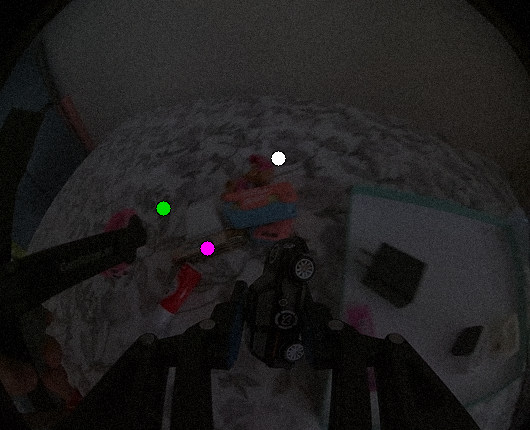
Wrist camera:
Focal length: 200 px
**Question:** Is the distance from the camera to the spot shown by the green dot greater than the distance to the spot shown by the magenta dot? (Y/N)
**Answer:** Y.

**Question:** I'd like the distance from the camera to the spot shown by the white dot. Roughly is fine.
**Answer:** 11 in.

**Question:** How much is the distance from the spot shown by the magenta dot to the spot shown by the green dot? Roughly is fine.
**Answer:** 5 in.

